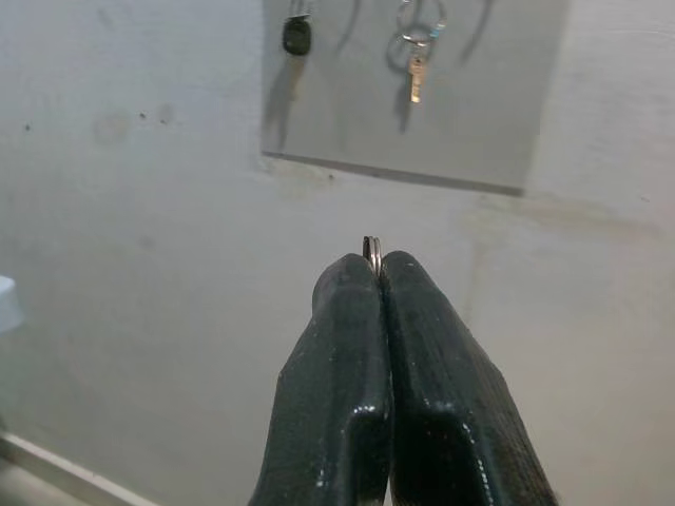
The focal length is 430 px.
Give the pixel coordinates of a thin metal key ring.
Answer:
[370,249]

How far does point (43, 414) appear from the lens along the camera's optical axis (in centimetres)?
90.5

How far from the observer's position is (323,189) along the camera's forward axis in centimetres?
49.0

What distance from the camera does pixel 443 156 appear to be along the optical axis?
42.3cm

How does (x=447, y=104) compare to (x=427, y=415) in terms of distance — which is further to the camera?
(x=447, y=104)

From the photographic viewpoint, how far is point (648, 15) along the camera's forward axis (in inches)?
13.16

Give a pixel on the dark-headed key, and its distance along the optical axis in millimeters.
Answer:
(296, 37), 425 millimeters

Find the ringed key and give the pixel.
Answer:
(418, 67)

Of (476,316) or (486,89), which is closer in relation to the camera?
(486,89)

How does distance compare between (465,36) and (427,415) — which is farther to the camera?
(465,36)

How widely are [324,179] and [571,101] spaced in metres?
0.253

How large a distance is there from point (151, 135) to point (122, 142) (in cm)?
5.6

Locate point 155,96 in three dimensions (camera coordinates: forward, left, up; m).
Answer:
(0.547, 0.237, 0.198)

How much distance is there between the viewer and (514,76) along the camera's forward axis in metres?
0.377

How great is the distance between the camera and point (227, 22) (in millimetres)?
476

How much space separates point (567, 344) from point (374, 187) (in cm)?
25.9

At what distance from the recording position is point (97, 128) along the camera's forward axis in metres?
0.603

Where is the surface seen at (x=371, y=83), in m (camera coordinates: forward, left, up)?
(0.428, -0.034, 0.167)

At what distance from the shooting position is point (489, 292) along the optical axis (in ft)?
1.480

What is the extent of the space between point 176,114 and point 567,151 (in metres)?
0.453
